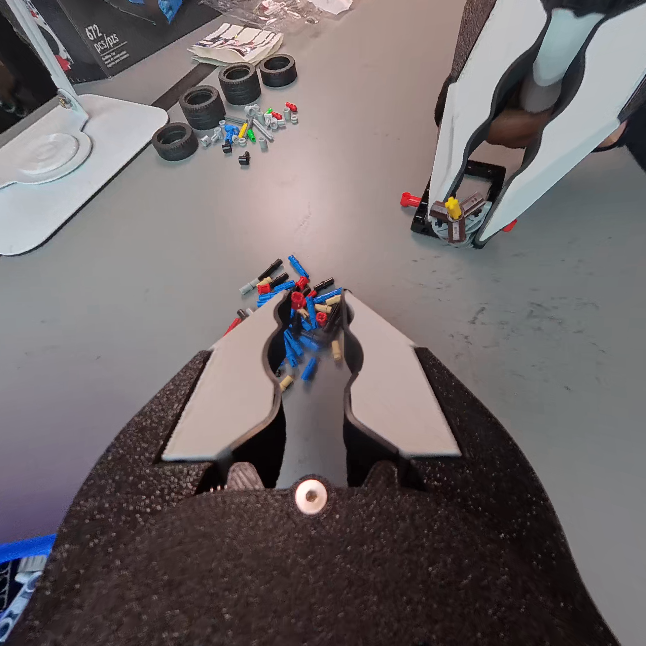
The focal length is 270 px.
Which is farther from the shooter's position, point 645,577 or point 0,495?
point 0,495

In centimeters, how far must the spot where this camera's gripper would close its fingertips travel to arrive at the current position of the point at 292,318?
4.2

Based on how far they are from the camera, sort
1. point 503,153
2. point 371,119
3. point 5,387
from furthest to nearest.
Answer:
point 371,119 → point 503,153 → point 5,387

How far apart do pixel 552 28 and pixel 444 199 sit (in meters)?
0.094

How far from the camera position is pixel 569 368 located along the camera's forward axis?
165 millimetres

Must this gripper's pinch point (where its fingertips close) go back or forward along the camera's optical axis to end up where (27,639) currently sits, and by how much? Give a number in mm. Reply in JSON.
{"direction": "back", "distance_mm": 114}

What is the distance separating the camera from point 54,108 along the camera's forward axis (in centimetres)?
33.6

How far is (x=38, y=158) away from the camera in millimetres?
281

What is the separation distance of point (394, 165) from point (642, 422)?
0.251 m

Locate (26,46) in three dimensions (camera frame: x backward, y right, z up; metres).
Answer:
(-1.276, -1.396, 1.303)

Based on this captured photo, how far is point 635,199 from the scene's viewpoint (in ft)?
0.696

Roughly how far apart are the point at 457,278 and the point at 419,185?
3.84 inches

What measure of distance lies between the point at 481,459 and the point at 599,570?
14.1cm

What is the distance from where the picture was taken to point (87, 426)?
0.572 feet

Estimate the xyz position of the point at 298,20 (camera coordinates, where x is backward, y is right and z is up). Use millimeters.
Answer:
(-364, -33, 406)

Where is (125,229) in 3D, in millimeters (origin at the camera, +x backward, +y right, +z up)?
(-246, -179, 84)

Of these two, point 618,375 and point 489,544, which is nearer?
point 489,544

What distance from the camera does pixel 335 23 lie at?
37.6 centimetres

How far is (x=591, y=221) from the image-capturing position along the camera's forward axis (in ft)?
0.679

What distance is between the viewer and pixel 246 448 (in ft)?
0.212

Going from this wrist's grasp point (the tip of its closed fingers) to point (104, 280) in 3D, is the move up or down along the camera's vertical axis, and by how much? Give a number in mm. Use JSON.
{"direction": "up", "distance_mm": 21}

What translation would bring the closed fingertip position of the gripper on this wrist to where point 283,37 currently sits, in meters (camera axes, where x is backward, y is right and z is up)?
(-0.206, -0.052, 0.363)

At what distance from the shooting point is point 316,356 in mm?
182

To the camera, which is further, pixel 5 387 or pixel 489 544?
pixel 5 387

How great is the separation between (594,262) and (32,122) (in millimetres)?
605

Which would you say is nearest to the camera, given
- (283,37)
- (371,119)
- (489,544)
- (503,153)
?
(489,544)

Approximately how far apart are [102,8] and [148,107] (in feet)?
0.451
